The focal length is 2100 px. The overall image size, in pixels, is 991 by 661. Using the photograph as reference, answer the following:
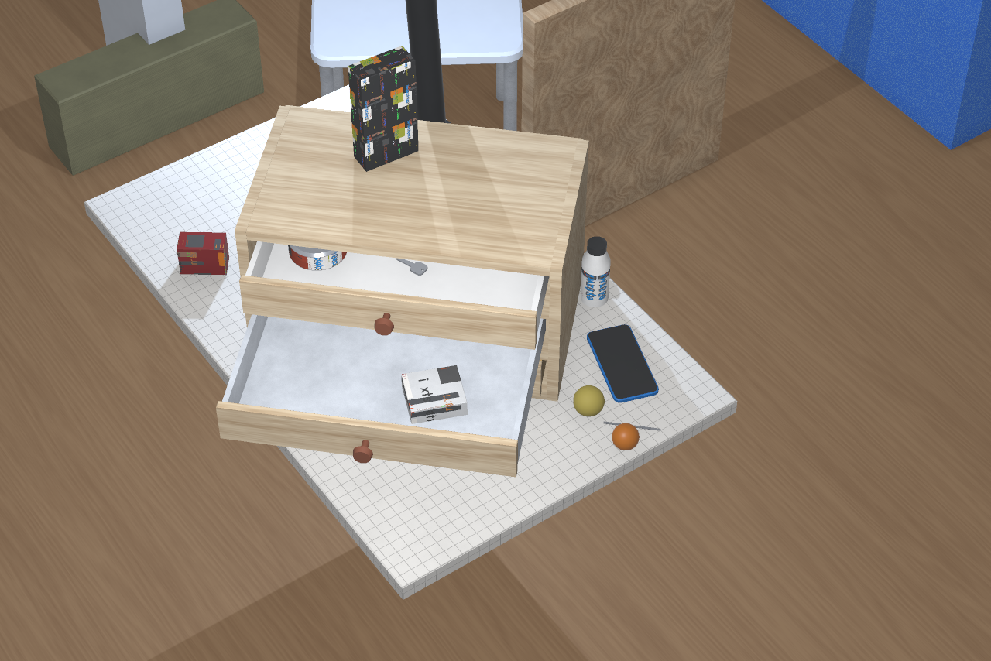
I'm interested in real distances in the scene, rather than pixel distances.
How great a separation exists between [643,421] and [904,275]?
5.199 feet

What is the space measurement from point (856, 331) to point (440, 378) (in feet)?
5.425

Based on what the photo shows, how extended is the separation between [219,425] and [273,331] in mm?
212

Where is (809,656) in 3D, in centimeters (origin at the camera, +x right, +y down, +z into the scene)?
(57.3, 59.6, 383.8)

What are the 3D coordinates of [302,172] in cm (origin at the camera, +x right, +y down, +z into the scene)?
(-28.0, -22.8, 304.2)

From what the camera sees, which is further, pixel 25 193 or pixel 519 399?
pixel 25 193

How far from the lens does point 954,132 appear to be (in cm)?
473.1

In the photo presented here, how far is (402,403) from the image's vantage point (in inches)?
116.81

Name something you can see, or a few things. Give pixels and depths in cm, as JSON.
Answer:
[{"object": "ball", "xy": [588, 401], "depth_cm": 305.7}, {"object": "bottle", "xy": [595, 273], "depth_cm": 318.8}]

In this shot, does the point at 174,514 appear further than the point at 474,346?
Yes

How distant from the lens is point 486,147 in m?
3.079

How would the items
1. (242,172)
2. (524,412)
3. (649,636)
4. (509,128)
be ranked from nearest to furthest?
(524,412), (242,172), (649,636), (509,128)

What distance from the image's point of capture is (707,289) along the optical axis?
176.17 inches

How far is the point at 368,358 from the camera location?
3.025 metres

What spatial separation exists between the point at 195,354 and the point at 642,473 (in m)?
0.964

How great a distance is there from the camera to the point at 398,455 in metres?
2.886

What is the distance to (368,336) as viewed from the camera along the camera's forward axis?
305.5 centimetres

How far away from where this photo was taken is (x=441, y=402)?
293.1 cm
